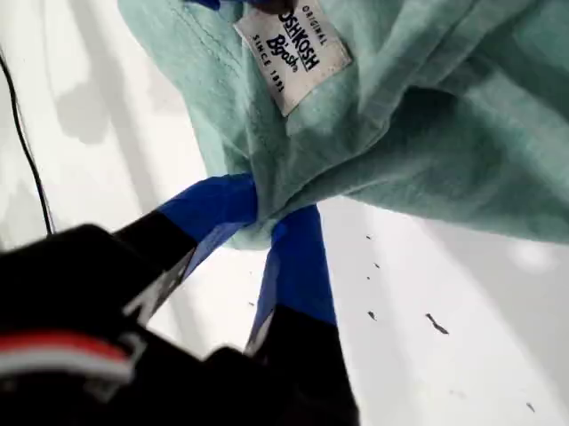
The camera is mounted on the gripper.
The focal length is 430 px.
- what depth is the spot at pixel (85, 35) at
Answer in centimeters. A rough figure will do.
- about 26cm
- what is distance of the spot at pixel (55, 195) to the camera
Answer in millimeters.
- about 386mm
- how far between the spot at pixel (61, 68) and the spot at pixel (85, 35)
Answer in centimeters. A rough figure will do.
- about 4cm
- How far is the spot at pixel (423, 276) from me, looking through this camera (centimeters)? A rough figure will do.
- about 19cm
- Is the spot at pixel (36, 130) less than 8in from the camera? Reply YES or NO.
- NO
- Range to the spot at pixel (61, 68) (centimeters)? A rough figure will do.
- about 29cm
